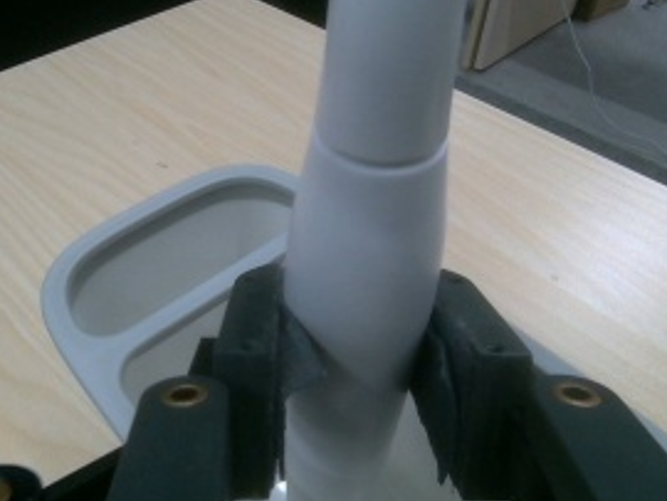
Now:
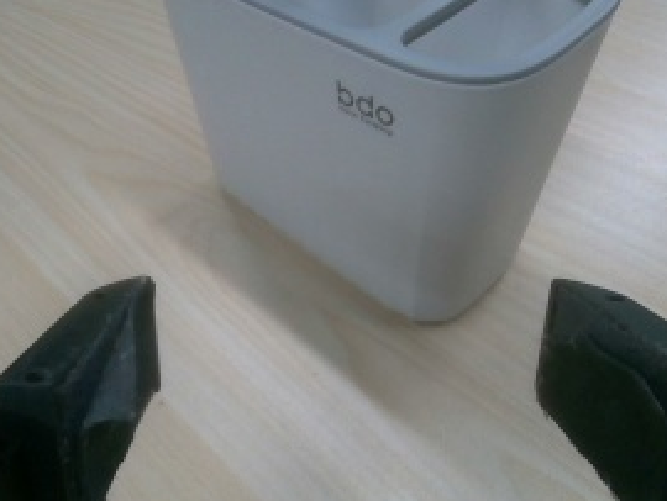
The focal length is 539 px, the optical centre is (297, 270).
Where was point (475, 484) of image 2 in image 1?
out of view
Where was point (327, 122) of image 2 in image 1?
out of view
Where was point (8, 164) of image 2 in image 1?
out of view
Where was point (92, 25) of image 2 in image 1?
[42, 173]
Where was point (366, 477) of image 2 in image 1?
out of view
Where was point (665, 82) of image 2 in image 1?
out of view
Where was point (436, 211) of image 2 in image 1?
out of view
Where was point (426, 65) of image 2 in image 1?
out of view
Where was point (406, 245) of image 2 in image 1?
out of view
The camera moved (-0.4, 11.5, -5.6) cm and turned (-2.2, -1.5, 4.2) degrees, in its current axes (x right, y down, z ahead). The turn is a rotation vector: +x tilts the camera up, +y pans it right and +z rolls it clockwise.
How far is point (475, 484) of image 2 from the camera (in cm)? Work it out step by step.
Same point in image 1: out of view, so can't triangulate
Depth ≈ 17.7 cm
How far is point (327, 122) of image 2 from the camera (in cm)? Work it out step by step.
Same point in image 1: out of view, so can't triangulate
Depth ≈ 16.3 cm
